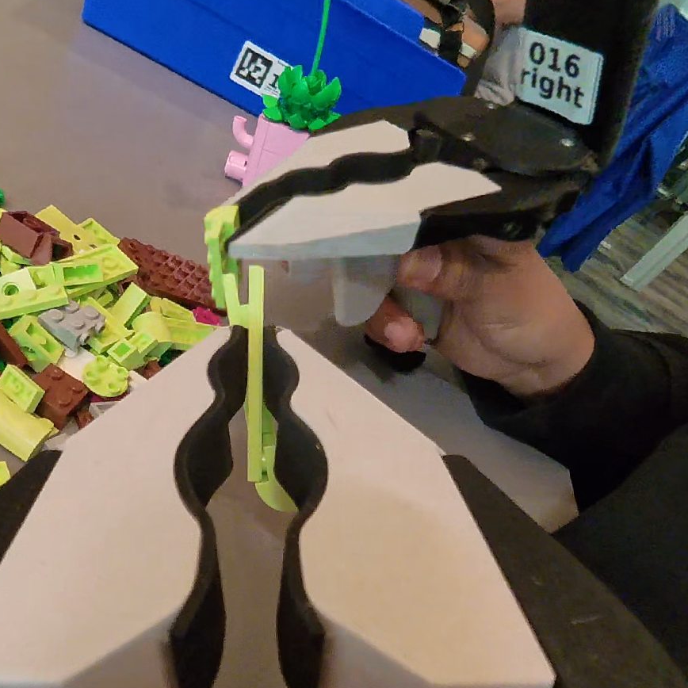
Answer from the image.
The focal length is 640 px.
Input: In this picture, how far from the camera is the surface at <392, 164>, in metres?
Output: 0.255 metres
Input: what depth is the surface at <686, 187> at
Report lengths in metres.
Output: 4.641 metres
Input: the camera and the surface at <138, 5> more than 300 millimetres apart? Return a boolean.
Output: true
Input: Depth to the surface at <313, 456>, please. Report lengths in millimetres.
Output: 97 millimetres
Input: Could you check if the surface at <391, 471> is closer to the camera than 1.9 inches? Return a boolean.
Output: false
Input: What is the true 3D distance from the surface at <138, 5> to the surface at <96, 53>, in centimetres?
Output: 5.2 centimetres
